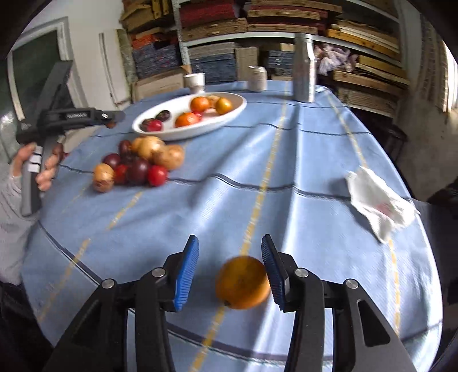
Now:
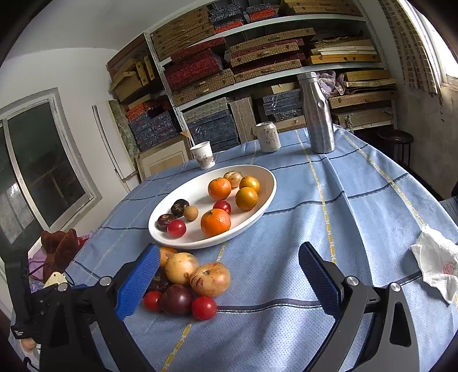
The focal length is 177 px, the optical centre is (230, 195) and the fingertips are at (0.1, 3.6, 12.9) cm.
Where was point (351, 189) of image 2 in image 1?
[310, 127]
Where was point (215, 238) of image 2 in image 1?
[181, 129]
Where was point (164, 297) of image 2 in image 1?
[130, 166]
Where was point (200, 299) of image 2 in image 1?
[156, 167]
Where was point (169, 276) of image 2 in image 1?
[139, 152]
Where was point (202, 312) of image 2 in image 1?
[154, 177]
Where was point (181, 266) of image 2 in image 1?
[150, 143]
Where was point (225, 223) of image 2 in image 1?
[193, 121]
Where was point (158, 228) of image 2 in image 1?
[140, 127]
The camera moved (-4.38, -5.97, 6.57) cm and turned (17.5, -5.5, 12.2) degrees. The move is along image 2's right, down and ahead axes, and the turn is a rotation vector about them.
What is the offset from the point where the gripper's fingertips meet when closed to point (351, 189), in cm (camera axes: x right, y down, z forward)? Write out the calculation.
In image 1: (310, 127)
Lens distortion: too large to triangulate
Depth by eye ~ 24.9 cm
Right of the camera ~ 20.7 cm
Down from the camera ~ -1.0 cm
From the fingertips = (right, down, depth) - fingertips = (20.7, -1.0, 24.9) - (0.1, 3.6, 12.9) = (20.6, -4.6, 12.0) cm
Between the fingers? no
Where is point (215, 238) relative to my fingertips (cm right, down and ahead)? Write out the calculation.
In image 1: (181, 129)
Lens distortion: too large to triangulate
Depth by eye ~ 21.9 cm
Right of the camera ~ -1.9 cm
Down from the camera ~ 5.5 cm
From the fingertips = (right, down, depth) - fingertips = (-1.9, 5.5, 21.9) - (0.1, 3.6, 12.9) = (-2.0, 1.9, 9.0) cm
Between the fingers? no
